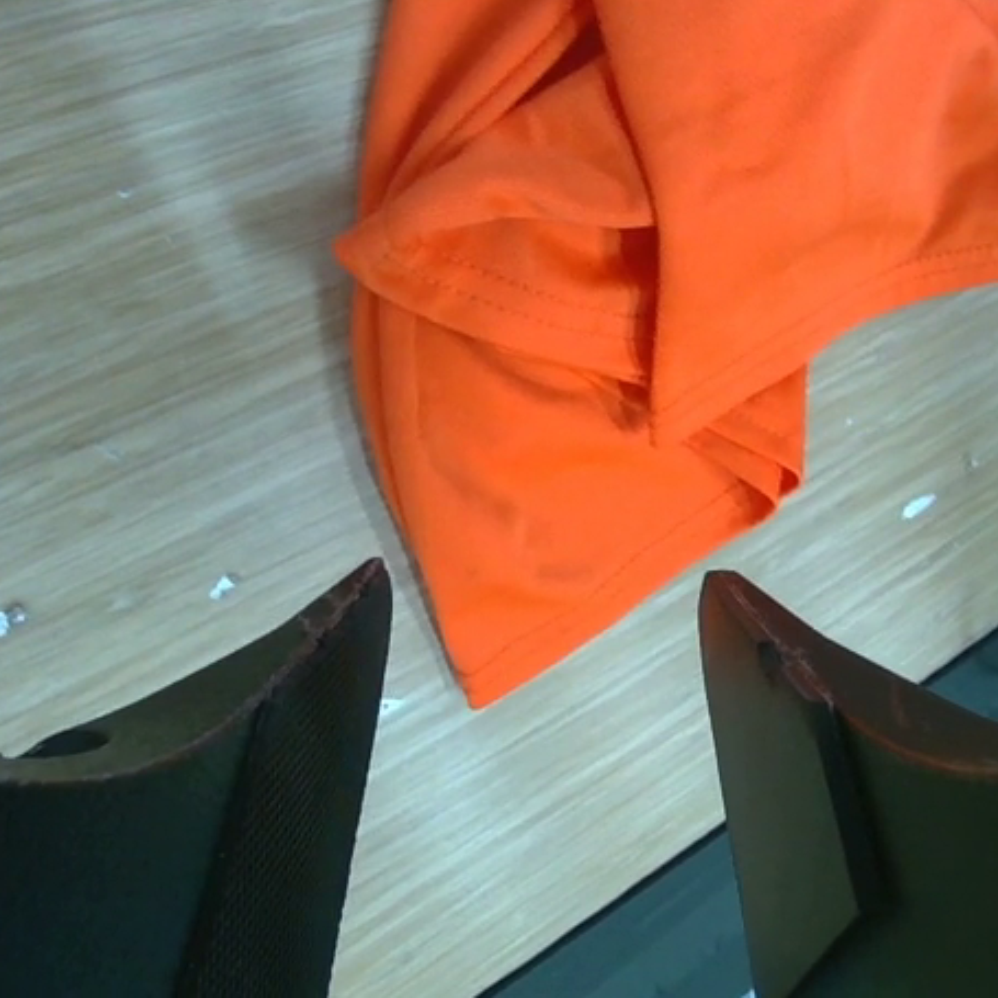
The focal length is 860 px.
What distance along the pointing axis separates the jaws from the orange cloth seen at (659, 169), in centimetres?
8.7
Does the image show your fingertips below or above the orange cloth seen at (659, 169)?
Below.
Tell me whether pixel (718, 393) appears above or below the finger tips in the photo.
Above.
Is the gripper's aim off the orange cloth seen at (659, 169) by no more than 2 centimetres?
No.
